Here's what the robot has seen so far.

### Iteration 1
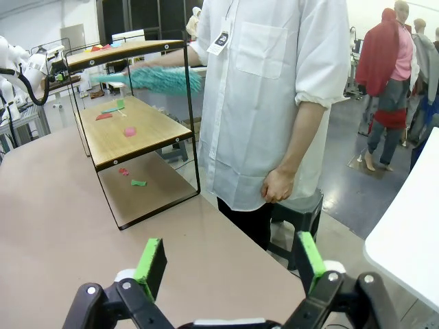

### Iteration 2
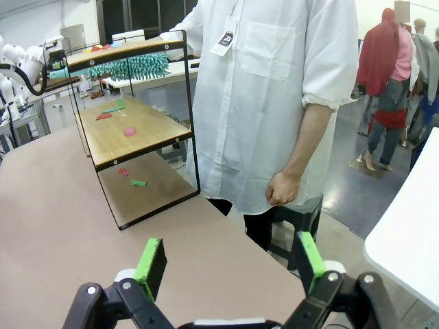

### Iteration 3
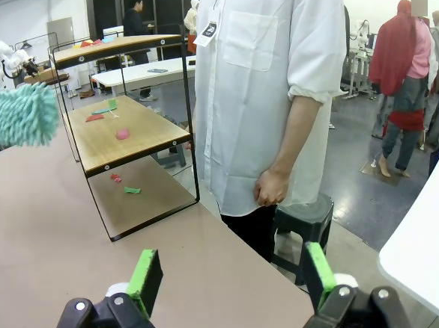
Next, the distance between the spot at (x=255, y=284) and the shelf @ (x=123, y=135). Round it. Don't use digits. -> Thirty-seven centimetres.
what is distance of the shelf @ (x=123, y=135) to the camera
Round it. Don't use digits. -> Fifty-one centimetres.
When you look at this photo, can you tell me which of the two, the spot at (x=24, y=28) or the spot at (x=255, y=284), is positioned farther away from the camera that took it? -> The spot at (x=24, y=28).
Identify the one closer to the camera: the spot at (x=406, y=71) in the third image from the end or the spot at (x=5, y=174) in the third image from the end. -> The spot at (x=5, y=174) in the third image from the end.
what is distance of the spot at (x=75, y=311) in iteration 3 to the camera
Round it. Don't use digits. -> Eight centimetres.
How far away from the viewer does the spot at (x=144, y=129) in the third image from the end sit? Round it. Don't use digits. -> Fifty-two centimetres.
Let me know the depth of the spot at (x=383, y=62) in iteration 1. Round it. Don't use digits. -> One hundred fifty-four centimetres.
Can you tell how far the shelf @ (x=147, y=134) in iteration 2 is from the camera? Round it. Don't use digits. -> Fifty centimetres.
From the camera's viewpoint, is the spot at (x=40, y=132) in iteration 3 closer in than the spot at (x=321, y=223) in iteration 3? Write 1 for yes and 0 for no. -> 1
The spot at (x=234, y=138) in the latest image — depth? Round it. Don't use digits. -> Sixty-nine centimetres.
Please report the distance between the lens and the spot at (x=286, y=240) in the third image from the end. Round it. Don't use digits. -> One hundred thirty-six centimetres.
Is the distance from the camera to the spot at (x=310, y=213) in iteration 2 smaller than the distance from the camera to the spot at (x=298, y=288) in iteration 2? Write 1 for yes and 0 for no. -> 0
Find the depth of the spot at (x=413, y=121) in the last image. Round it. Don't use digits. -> One hundred seventy-two centimetres.
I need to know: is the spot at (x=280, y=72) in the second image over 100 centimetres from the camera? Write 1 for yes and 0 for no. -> 0
